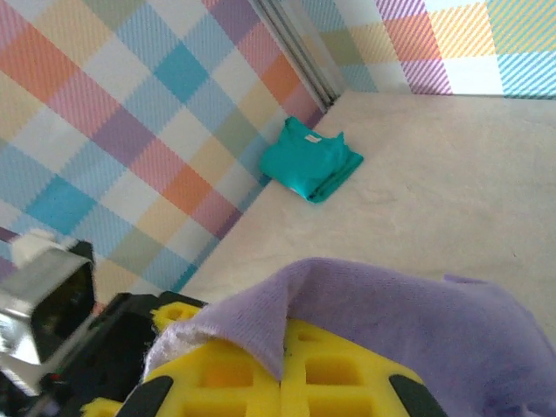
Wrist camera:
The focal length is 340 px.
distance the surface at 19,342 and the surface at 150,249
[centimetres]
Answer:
62.3 cm
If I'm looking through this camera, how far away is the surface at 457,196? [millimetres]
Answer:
508 mm
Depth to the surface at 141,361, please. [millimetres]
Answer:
225 mm
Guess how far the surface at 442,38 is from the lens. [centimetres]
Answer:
55.7 cm
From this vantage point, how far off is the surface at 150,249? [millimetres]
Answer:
755 mm
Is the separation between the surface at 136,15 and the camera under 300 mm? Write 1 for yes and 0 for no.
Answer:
0
